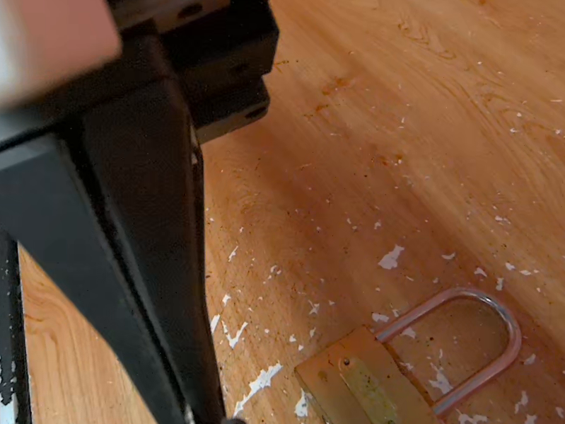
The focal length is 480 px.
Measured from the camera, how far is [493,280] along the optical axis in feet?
0.99

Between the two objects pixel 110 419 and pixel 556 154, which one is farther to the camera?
pixel 556 154

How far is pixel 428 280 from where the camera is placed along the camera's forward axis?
0.30m

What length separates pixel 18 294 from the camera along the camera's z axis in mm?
312

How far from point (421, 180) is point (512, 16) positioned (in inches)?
8.54

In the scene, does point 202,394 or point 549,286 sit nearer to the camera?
point 202,394

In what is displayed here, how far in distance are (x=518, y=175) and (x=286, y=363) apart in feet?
0.66

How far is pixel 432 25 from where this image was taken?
46.3 centimetres

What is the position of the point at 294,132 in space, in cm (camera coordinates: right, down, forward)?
(0.7, -6.1, 38.5)

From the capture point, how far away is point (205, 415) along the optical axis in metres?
0.11

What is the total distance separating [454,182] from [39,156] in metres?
0.30

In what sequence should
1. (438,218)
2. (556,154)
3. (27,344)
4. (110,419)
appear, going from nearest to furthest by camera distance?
1. (110,419)
2. (27,344)
3. (438,218)
4. (556,154)

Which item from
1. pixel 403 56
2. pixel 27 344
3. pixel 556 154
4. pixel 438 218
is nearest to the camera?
pixel 27 344

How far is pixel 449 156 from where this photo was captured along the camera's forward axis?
14.24 inches

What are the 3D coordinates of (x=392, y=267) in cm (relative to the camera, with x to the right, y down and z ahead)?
(6.4, 3.0, 30.9)

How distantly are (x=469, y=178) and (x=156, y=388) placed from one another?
0.962ft

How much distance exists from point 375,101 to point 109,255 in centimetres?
33.7

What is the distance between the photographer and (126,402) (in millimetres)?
262

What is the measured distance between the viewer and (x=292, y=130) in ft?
1.27

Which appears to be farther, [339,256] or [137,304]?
[339,256]

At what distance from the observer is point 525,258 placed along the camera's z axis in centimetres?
31.0

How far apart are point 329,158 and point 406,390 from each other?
168mm

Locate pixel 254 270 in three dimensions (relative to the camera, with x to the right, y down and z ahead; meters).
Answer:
(-0.020, 0.034, 0.311)
